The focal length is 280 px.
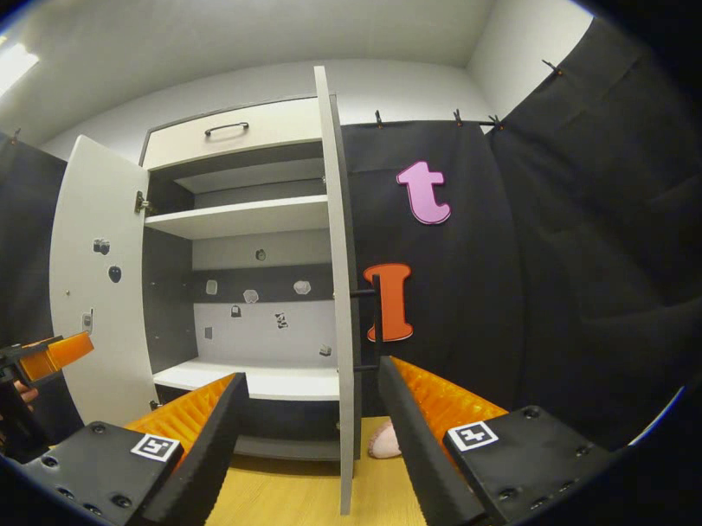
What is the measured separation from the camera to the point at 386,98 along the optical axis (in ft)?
5.01

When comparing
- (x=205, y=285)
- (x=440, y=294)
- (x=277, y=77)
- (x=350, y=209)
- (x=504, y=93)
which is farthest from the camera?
(x=277, y=77)

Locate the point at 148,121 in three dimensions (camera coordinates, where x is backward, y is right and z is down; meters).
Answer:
(-1.574, -1.653, -1.374)

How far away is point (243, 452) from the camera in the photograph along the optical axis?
0.45 metres

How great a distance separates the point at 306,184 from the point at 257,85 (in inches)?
63.34

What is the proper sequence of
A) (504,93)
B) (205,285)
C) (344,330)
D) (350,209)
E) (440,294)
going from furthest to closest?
(504,93), (440,294), (205,285), (350,209), (344,330)

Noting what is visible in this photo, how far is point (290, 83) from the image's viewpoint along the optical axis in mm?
1575

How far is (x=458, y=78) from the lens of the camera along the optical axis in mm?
1560

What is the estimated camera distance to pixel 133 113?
159.4 centimetres

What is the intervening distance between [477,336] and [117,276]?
1.03 m

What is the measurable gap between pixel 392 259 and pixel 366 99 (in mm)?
1349

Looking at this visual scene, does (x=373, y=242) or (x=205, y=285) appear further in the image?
(x=373, y=242)

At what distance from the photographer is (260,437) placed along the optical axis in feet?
1.65

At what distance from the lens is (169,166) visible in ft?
1.72

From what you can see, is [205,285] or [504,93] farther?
[504,93]

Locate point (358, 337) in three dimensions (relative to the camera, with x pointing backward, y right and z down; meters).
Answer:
(-0.468, 0.017, 0.148)

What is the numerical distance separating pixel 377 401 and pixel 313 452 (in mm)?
464

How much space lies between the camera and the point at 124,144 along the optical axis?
1.54 m

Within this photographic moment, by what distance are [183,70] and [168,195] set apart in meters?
2.08

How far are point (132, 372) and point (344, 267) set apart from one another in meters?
0.52

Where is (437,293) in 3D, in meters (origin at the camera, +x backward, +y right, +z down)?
(-0.893, 0.292, 0.116)

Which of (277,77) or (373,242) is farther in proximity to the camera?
(277,77)

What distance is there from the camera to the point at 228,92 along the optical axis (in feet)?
5.20
